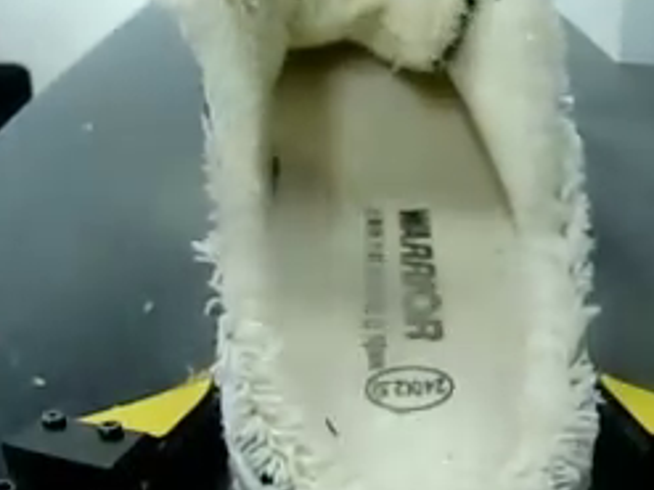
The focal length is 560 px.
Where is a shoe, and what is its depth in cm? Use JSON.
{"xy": [337, 54], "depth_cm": 17.1}
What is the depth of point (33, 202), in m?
0.20
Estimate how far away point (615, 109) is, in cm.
27.9
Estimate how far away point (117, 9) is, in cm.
142.0
